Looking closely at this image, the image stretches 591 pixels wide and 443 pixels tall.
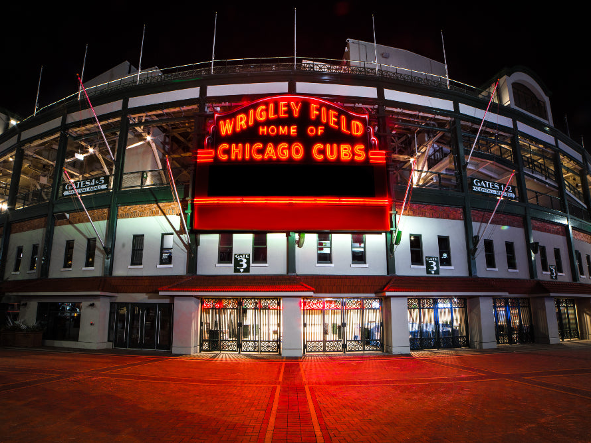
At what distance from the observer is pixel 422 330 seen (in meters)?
20.6

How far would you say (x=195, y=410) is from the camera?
8.97 m

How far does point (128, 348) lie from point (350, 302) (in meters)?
13.4

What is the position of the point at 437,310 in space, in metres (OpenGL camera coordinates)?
(8.49, -5.34, -20.96)

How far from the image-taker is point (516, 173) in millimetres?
25894

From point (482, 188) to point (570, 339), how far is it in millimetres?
13014

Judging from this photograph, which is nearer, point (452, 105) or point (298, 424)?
point (298, 424)

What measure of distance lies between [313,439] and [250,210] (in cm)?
1216

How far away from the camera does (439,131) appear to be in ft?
82.9

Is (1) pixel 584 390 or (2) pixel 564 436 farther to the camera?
(1) pixel 584 390

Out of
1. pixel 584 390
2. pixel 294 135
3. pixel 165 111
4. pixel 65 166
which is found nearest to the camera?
pixel 584 390

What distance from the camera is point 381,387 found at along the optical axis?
1146 cm

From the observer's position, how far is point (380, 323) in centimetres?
2006

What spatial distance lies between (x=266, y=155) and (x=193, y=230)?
214 inches

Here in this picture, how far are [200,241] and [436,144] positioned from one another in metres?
21.2

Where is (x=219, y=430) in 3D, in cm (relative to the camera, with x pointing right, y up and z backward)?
(-166, -453, -755)

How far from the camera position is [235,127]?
62.5 ft

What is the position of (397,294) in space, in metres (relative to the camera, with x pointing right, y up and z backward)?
(5.53, -3.95, -18.89)

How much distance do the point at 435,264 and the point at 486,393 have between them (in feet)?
38.3

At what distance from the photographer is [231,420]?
8.21 meters

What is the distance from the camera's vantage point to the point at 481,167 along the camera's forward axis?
25010 mm

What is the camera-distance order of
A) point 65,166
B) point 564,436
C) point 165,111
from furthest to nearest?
point 65,166, point 165,111, point 564,436
